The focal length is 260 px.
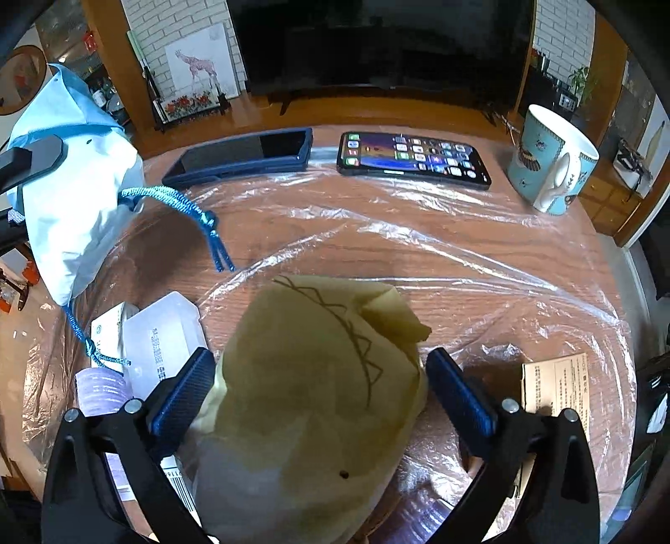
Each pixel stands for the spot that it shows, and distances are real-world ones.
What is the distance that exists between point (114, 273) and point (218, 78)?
1440mm

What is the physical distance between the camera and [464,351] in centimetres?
13.0

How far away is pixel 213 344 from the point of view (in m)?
0.15

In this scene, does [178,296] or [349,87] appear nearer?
[178,296]

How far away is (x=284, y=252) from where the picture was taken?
17.6 centimetres

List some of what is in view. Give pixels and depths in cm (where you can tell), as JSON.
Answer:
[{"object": "crumpled tan paper wrapper", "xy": [318, 389]}, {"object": "lit phone", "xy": [413, 157], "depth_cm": 20.3}, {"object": "film-covered table", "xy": [377, 234]}, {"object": "blue-and-white mug", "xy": [553, 163]}, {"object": "printed card", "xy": [557, 389]}]

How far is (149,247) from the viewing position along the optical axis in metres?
0.20

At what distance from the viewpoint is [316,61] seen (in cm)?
74.8

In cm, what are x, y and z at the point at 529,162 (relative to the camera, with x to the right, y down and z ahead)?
(18.4, -10.7, 15.5)

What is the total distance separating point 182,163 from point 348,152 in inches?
6.92

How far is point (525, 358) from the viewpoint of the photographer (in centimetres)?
12.0

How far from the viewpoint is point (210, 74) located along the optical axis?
97.9 centimetres

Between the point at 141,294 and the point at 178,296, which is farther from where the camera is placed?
the point at 141,294

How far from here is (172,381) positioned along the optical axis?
7.5cm

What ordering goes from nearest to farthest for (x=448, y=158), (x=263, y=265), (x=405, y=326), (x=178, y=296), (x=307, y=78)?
(x=405, y=326) → (x=178, y=296) → (x=263, y=265) → (x=448, y=158) → (x=307, y=78)

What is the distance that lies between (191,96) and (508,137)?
1481mm

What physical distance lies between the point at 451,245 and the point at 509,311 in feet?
0.20

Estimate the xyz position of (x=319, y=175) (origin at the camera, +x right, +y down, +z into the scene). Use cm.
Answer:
(-0.3, -9.2, 21.0)
